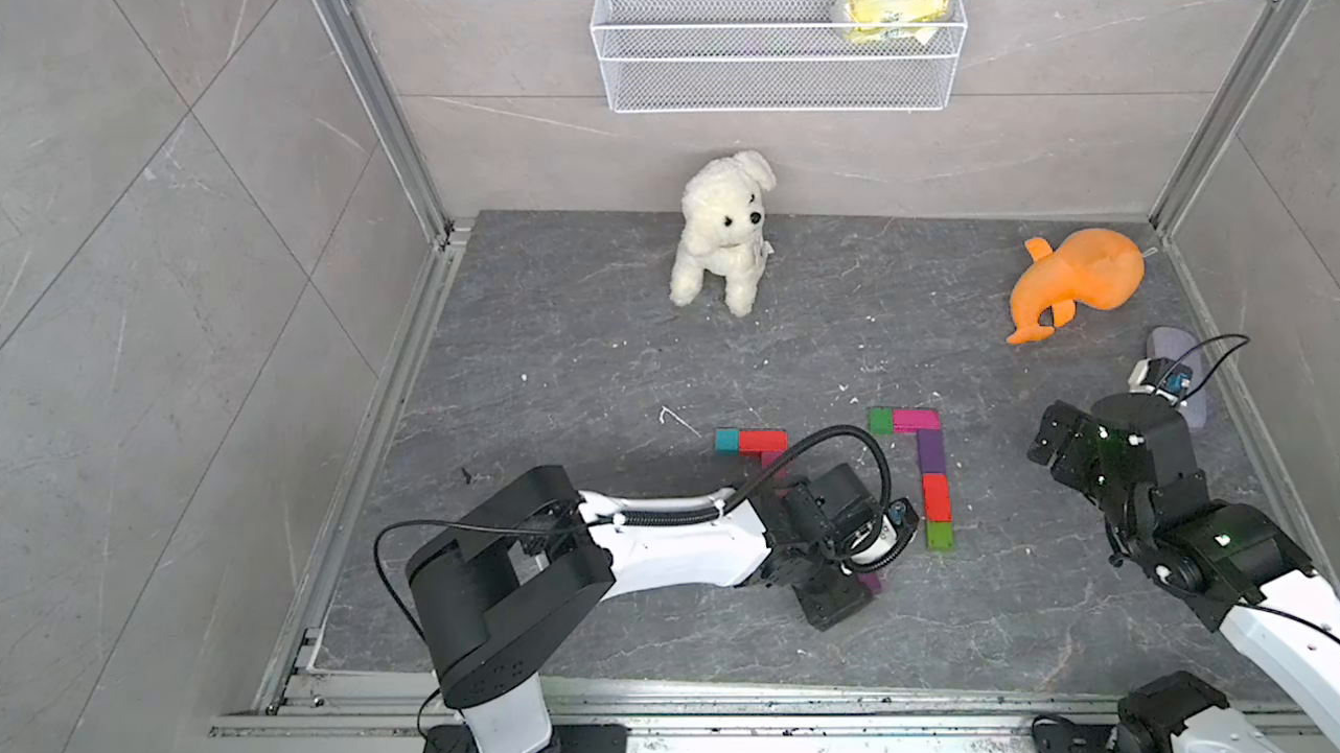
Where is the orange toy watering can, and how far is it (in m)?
(1101, 268), 1.074 m
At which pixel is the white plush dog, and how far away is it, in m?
(723, 218), 0.985 m
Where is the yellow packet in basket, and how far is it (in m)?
(875, 16), 0.866 m
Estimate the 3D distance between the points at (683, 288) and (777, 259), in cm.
16.4
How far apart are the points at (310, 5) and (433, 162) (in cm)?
28.8
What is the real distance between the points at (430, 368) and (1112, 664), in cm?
92.5
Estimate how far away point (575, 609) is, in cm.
45.4
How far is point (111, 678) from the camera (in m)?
0.662
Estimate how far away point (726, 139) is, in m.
1.160
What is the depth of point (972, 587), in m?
0.866
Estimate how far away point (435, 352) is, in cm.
108.5
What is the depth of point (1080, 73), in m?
1.063
